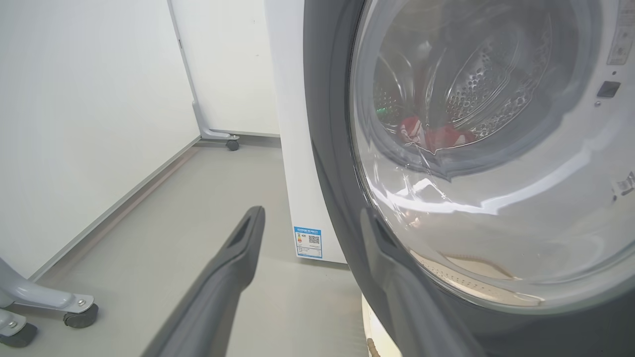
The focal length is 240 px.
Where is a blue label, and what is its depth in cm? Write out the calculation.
Position in the image: (308, 242)
Edge pixels: (295, 243), (321, 242)
Size in the image = √((321 - 295)² + (243 - 242)²) = 26 px
Physical size ≈ 6.4 cm
Distance = focal length × physical size / size in the image = 240 × 6.4 / 26 = 59.1 cm
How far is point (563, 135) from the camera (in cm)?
34.3
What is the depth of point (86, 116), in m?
0.64
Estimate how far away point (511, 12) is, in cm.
31.3
